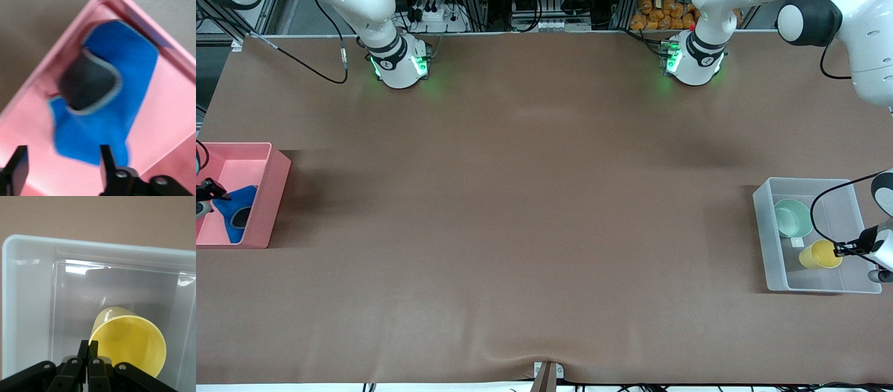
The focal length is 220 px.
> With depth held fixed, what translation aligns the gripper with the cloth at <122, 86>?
5.8 centimeters right, 4.1 centimeters up
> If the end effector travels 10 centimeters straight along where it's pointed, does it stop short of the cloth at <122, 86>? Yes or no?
No
